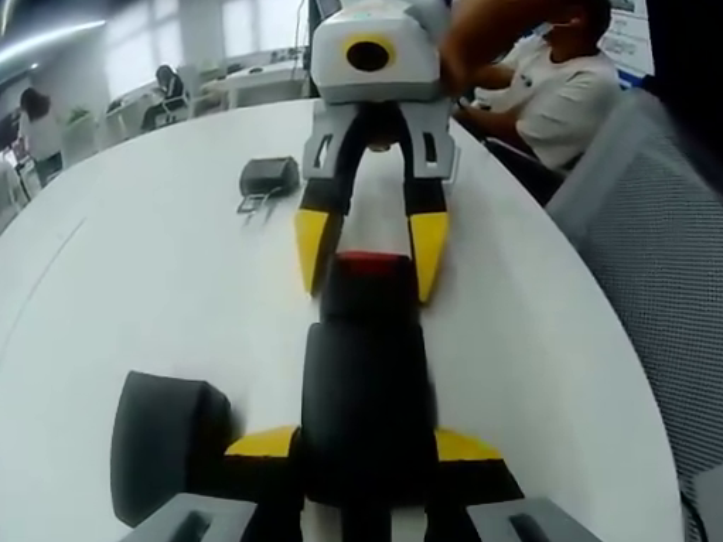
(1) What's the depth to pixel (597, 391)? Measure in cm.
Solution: 12.9 cm.
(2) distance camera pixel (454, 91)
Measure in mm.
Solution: 191 mm.
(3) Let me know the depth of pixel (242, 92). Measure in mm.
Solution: 2171 mm.
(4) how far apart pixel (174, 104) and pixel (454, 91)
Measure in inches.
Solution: 164.8 in.
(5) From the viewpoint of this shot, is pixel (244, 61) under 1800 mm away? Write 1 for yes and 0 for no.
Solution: 0
